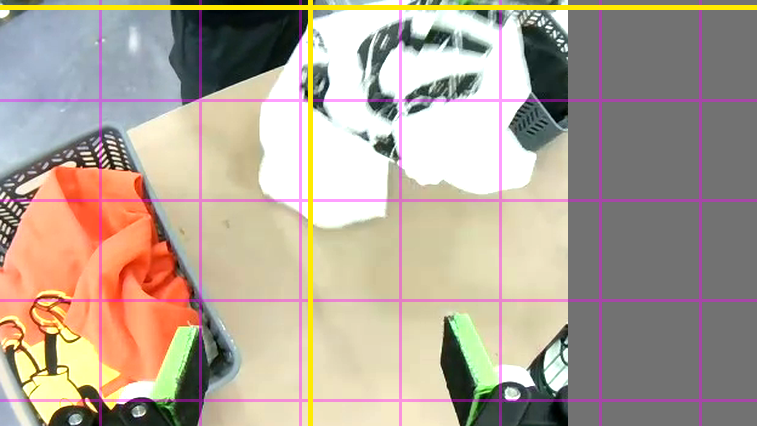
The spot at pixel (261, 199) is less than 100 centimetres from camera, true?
yes
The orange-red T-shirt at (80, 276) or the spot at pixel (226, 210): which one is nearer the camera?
the orange-red T-shirt at (80, 276)
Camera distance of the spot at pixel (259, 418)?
49.2 centimetres
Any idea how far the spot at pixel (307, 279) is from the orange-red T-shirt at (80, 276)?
28.0 centimetres
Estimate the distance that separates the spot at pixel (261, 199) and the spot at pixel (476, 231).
32.4 centimetres
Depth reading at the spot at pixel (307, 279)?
55.9 centimetres
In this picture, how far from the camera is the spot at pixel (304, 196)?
56.1 centimetres
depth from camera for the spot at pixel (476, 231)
61.7 centimetres
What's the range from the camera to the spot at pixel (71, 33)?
165.4 centimetres
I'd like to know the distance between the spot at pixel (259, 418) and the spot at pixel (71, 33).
179.2 centimetres
